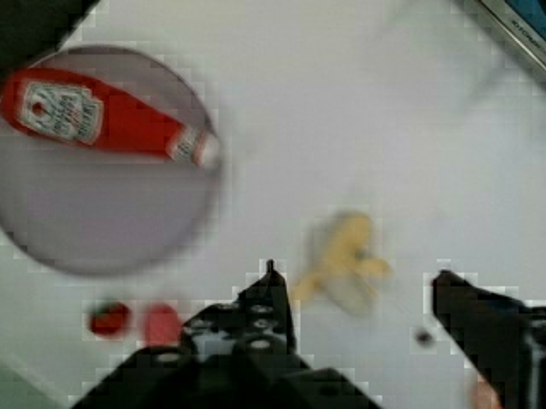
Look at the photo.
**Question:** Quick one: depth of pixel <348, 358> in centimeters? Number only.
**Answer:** 56.7

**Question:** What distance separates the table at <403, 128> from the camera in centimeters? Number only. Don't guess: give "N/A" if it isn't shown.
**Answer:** 57.0

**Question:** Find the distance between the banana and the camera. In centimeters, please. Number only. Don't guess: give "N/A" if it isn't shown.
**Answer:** 56.7

